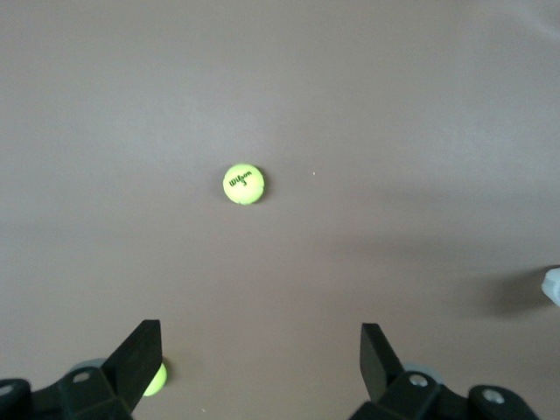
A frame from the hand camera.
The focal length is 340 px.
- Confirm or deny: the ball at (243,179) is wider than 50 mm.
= Yes.
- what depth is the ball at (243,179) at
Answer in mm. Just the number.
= 560
